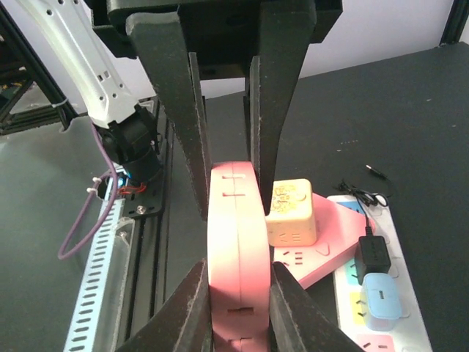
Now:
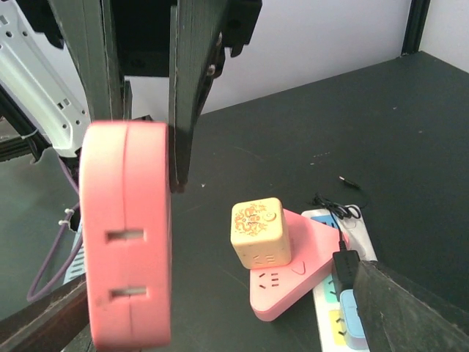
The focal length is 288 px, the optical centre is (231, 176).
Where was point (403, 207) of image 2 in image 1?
[430, 200]
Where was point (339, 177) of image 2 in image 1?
[366, 165]
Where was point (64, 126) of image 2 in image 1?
[101, 98]
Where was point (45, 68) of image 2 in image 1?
[87, 36]
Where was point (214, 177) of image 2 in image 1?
[239, 156]
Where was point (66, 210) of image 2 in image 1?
[94, 179]
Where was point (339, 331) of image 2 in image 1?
[359, 312]
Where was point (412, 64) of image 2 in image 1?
[451, 56]
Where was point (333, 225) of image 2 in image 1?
[358, 211]
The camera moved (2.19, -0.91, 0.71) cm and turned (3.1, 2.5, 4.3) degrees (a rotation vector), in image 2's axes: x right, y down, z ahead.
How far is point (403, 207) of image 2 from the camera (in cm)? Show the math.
Match in image 1: (430, 200)
Lens distortion: small
With the camera's turn undone = (430, 200) rotated by (-3.1, -2.5, -4.3) degrees = (415, 201)
Parallax in x = 415 - 403 = 12 px
Pixels from centre = 415 - 231 = 184 px
Depth = (focal length * move right - pixels from centre * move ahead) / parallax = (288 * 2.19 - 184 * 0.71) / 12 = (630.72 - 130.64) / 12 = 500.08 / 12 = 41.7 cm
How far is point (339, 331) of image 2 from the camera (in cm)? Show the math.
Match in image 1: (359, 312)
Lens distortion: small
With the camera's turn undone = (359, 312) rotated by (-3.1, -2.5, -4.3) degrees = (358, 319)
Parallax in x = 358 - 339 = 19 px
Pixels from centre = 358 - 231 = 127 px
Depth = (focal length * move right - pixels from centre * move ahead) / parallax = (288 * 2.19 - 127 * 0.71) / 19 = (630.72 - 90.17) / 19 = 540.55 / 19 = 28.4 cm
